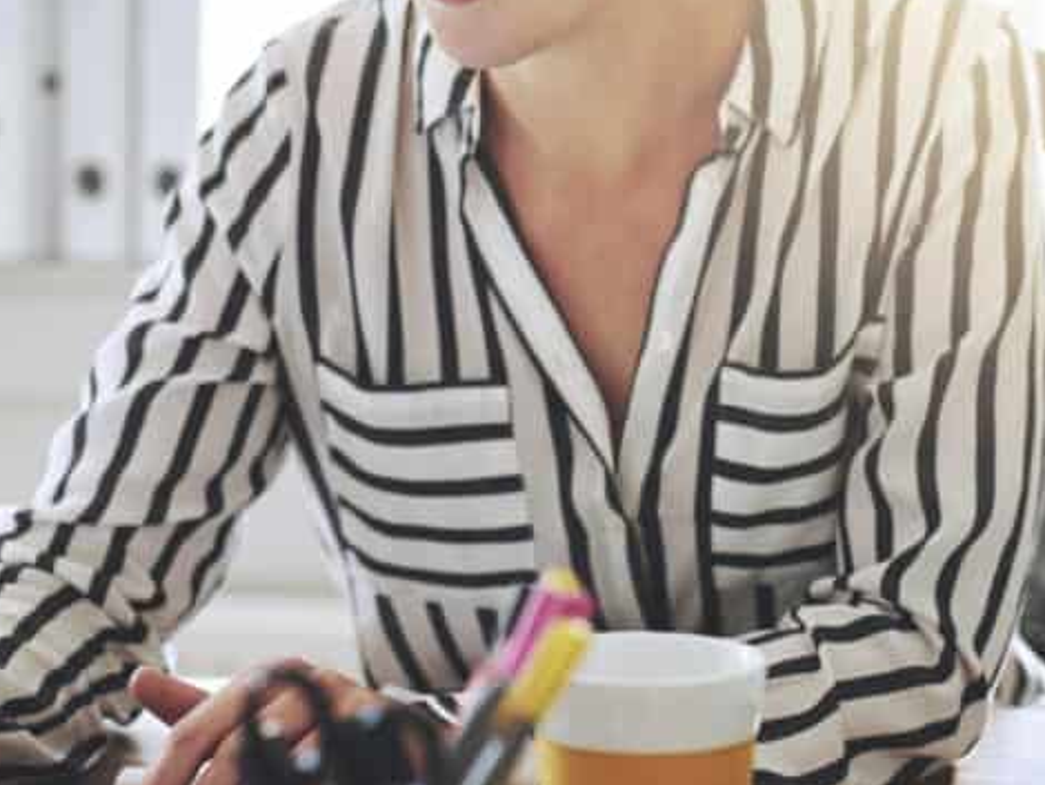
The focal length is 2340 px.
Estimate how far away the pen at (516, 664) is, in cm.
55.7
